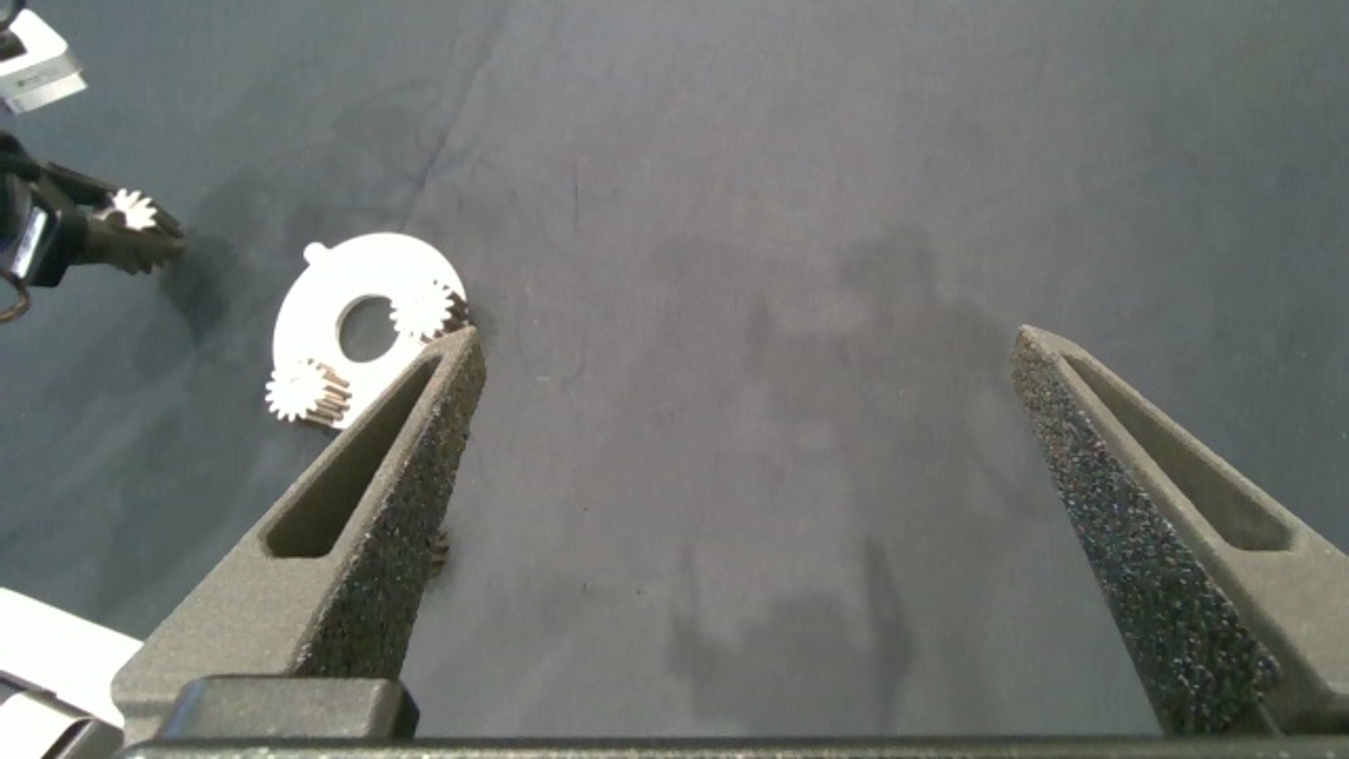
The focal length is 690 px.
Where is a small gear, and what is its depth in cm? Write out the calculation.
Location: (306, 388)
Edge pixels: (266, 387), (348, 396)
Apparent size = √((348 − 266)² + (396 − 387)²) = 82 px
Real size ≈ 4.9 cm
Distance from the camera = focal length × real size / apparent size = 690 × 4.9 / 82 = 41.2 cm
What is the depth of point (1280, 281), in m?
0.389
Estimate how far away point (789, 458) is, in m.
0.404
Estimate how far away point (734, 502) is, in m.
0.402
